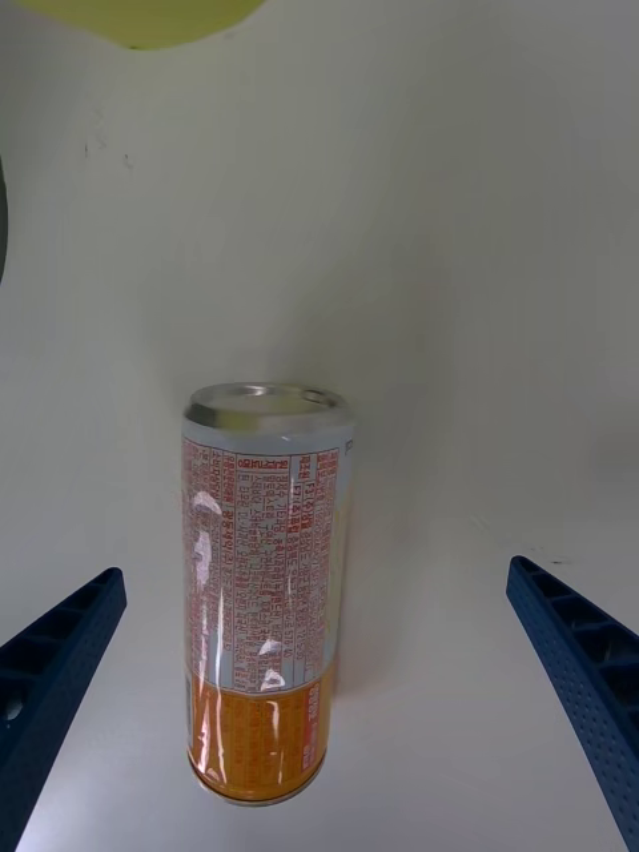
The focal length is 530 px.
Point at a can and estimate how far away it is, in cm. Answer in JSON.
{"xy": [268, 599], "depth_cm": 15.0}
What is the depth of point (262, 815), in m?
0.243
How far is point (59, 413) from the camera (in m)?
0.240
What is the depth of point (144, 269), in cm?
20.1
